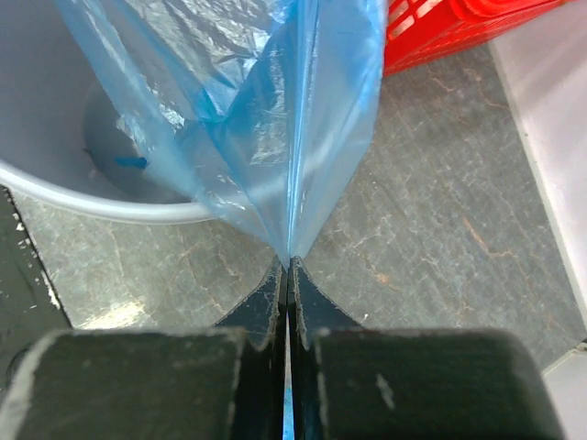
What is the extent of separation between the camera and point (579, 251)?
0.614 metres

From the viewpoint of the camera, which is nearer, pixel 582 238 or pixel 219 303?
pixel 219 303

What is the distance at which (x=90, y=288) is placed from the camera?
395mm

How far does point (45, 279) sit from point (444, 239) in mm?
520

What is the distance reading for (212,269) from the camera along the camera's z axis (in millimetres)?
435

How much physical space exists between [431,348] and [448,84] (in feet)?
2.016

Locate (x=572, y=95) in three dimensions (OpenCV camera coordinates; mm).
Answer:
(424, -190, 537)

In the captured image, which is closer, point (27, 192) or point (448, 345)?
point (448, 345)

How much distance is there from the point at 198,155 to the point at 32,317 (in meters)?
0.316

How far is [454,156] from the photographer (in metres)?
0.552

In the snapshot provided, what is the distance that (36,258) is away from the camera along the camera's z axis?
0.380 metres

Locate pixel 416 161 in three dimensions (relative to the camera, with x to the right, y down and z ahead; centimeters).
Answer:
(18.5, -8.8, 53.1)

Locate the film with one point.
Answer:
(276, 120)

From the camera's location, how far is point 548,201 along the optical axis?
611 mm

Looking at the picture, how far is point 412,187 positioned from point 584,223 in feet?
1.056

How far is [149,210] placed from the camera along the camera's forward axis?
0.163 m

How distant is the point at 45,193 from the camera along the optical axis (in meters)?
0.153

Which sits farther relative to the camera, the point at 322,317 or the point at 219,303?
the point at 219,303
